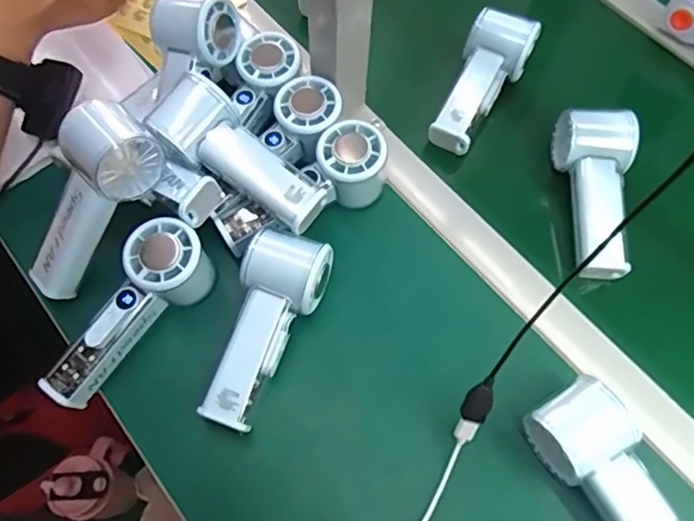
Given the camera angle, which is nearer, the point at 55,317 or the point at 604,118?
the point at 55,317

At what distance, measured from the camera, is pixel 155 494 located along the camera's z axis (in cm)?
106.1

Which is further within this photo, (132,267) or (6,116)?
(6,116)

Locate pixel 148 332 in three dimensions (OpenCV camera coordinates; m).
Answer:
(-0.160, 0.058, 0.461)

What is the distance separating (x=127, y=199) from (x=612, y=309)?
71.4 cm

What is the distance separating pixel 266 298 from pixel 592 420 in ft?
0.82

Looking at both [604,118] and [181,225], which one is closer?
[181,225]

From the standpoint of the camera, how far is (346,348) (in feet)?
1.53

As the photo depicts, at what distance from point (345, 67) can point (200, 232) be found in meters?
0.18

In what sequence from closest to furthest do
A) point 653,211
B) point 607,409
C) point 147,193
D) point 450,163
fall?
point 607,409 < point 147,193 < point 450,163 < point 653,211

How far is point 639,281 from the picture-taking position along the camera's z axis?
82.6 cm

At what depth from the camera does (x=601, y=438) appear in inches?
15.52

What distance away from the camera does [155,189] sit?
44.4 cm

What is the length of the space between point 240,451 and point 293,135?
0.26 m

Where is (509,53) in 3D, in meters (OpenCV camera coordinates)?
(0.156, -0.198, 0.546)

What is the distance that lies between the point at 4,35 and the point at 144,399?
0.31 metres

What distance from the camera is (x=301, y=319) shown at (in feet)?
1.51

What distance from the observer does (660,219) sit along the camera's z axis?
0.79 m

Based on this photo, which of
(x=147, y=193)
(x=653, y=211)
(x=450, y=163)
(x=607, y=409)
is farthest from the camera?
(x=653, y=211)

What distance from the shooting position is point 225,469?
42.6 centimetres

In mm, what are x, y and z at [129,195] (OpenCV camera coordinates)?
(-164, -49, 431)

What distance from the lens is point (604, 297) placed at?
85.6 centimetres

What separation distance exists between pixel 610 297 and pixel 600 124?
424 mm
